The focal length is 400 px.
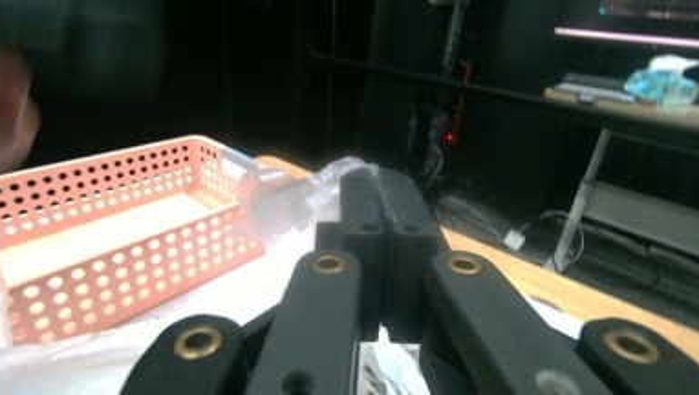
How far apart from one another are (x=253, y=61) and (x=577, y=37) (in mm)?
1151

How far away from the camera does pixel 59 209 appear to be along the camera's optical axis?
1.486 ft

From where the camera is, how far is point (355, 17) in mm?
1422

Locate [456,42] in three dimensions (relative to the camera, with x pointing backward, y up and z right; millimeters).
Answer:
(-1944, 760, 523)

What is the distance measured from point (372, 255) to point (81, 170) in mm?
505

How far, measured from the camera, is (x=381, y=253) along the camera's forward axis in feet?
0.268

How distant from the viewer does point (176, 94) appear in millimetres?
1347

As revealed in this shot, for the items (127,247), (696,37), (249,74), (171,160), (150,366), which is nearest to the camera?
(150,366)

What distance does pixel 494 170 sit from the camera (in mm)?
1871

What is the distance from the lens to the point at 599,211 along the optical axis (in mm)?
1489

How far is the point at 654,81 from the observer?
106.4 cm

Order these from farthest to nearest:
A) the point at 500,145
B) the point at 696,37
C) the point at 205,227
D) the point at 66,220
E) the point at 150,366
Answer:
the point at 500,145
the point at 696,37
the point at 66,220
the point at 205,227
the point at 150,366

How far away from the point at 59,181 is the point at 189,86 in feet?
3.384

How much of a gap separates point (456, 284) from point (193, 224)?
13.18 inches

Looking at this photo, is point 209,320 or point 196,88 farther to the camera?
point 196,88

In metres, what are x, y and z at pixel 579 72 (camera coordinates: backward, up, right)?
(-1.636, 0.516, 0.943)

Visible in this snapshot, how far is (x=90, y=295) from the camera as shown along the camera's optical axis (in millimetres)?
312

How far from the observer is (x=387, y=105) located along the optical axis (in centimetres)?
160.2

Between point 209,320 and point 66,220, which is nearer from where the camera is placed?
point 209,320

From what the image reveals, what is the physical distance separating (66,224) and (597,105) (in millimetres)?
1132

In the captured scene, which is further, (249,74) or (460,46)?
(460,46)

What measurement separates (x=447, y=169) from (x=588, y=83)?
893 mm

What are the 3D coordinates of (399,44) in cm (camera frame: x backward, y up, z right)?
(-152.9, 59.1, 19.3)
